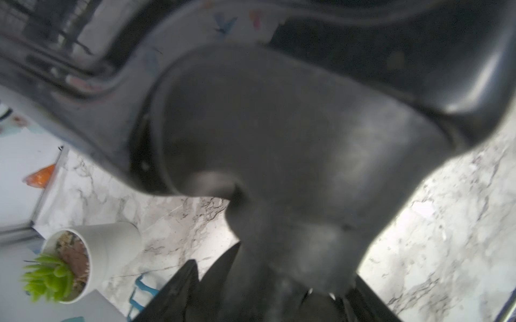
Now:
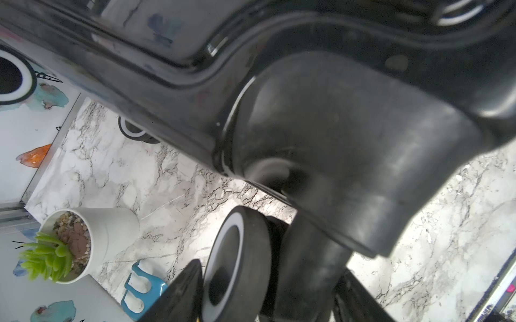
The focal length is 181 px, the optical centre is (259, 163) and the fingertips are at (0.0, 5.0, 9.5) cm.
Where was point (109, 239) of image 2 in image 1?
[109, 255]
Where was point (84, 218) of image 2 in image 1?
[82, 236]
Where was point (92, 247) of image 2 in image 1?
[91, 265]
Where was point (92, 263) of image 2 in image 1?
[92, 280]
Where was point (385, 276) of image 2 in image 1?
[397, 279]
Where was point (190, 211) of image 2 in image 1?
[190, 221]
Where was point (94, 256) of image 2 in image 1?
[94, 274]
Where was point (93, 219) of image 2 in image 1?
[91, 237]
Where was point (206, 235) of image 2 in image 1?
[207, 245]
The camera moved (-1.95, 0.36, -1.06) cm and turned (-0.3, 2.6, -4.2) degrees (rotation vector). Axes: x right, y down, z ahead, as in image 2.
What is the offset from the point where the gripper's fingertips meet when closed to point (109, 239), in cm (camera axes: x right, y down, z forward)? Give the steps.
In image 1: (109, 255)
Lens distortion: small
Without the rotation = (109, 255) rotated by (0.3, -2.6, 4.2) degrees = (88, 246)
Disparity in x = 88 - 109 = -21 px
Pixels from centre = 88 - 259 = -171 px
Depth = (focal length * move right - pixels from centre * move ahead) / disparity = (181 * (-1.95) - (-171) * (-1.06)) / (-21) = (-352.95 - 181.26) / (-21) = -534.21 / (-21) = 25.4 cm
Right of the camera ≈ -21.2 cm
Down from the camera ≈ 10.1 cm
From the fingertips = (right, down, depth) - fingertips = (-21.2, 10.1, 25.4) - (0.0, 5.0, 9.5) = (-21.2, 5.1, 15.9) cm
Between the fingers? no
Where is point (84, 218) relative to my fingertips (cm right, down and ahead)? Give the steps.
In image 1: (82, 236)
Lens distortion: small
Without the rotation = (82, 236) rotated by (0.3, -2.6, 4.2) degrees = (60, 224)
Disparity in x = 60 - 84 = -24 px
Pixels from centre = 60 - 259 = -199 px
Depth = (focal length * move right - pixels from centre * move ahead) / disparity = (181 * (-1.95) - (-199) * (-1.06)) / (-24) = (-352.95 - 210.94) / (-24) = -563.89 / (-24) = 23.5 cm
Right of the camera ≈ -22.9 cm
Down from the camera ≈ 6.7 cm
From the fingertips = (right, down, depth) - fingertips = (-22.9, 6.7, 23.5) - (0.0, 5.0, 9.5) = (-22.9, 1.7, 14.0) cm
Between the fingers? no
